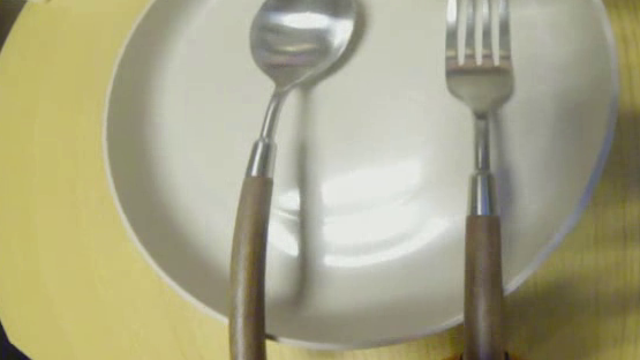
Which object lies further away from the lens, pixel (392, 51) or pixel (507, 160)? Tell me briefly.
Pixel (392, 51), by depth.

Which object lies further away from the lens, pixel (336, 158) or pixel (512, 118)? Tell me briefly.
Pixel (336, 158), by depth.

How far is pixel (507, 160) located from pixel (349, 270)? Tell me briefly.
That's roughly 7.9cm.

